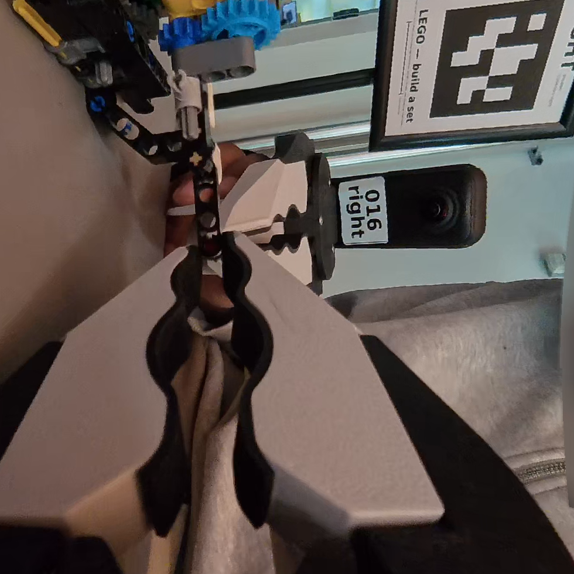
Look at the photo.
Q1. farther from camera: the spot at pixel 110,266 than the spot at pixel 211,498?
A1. No

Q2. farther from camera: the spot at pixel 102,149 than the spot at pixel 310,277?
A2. No

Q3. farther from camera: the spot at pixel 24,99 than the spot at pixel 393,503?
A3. Yes

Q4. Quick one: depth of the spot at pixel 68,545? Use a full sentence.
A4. Looking through the camera, the spot at pixel 68,545 is about 5.7 centimeters away.

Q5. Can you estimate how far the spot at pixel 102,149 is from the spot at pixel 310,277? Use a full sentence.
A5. Measured in 3D, the distance from the spot at pixel 310,277 to the spot at pixel 102,149 is 13.1 centimeters.

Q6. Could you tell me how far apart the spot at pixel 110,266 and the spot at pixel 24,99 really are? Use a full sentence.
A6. distance from the spot at pixel 110,266 to the spot at pixel 24,99 is roughly 6.0 centimeters

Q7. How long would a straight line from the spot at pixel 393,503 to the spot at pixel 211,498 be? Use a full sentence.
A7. The spot at pixel 393,503 and the spot at pixel 211,498 are 18.6 centimeters apart.

